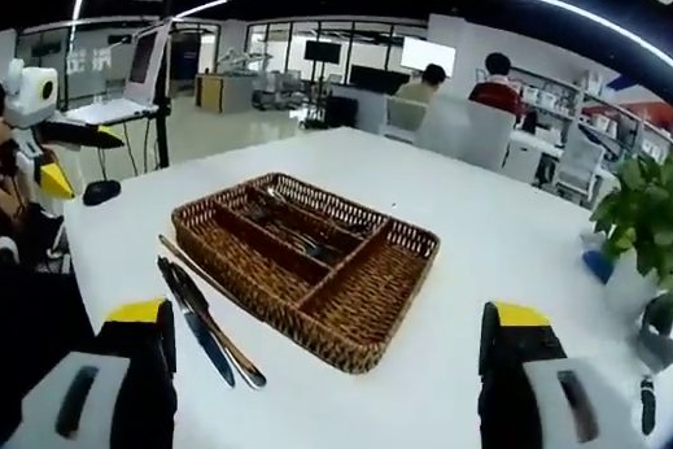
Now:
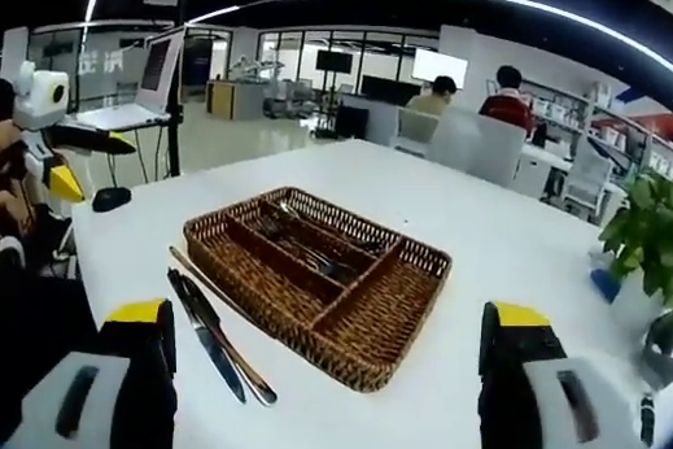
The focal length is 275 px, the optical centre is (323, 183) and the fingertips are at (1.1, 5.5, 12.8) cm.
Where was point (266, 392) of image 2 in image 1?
[255, 376]
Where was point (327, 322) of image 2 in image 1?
[314, 303]
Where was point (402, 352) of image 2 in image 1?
[390, 331]
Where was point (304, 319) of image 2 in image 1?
[290, 300]
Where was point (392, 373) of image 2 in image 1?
[381, 353]
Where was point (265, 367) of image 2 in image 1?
[253, 350]
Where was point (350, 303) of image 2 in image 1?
[337, 284]
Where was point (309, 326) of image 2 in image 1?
[295, 306]
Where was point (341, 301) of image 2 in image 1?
[327, 282]
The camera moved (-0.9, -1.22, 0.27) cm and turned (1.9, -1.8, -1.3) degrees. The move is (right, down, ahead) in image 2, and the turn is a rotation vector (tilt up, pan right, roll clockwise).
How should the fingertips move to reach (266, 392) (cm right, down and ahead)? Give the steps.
Match in image 1: (255, 376)
Lens distortion: too large to triangulate
Depth by eye ~ 21.0 cm
Right of the camera ~ -5.7 cm
Down from the camera ~ 20.9 cm
Offset = (right, down, depth) - fingertips = (-5.7, 20.9, 21.0) - (1.1, 5.5, 12.8) = (-6.8, 15.4, 8.2) cm
Between the fingers? no
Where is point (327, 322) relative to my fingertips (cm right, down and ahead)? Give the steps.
Match in image 1: (314, 303)
Lens distortion: small
Corrected for the turn = (314, 303) rotated by (-1.9, 1.8, 1.3) degrees = (320, 314)
Disparity in y = 314 - 322 = -8 px, too small to triangulate
Depth by eye ~ 28.1 cm
Right of the camera ~ 0.5 cm
Down from the camera ~ 15.7 cm
Offset = (right, down, depth) - fingertips = (0.5, 15.7, 28.1) - (1.1, 5.5, 12.8) = (-0.6, 10.2, 15.3) cm
Between the fingers? no
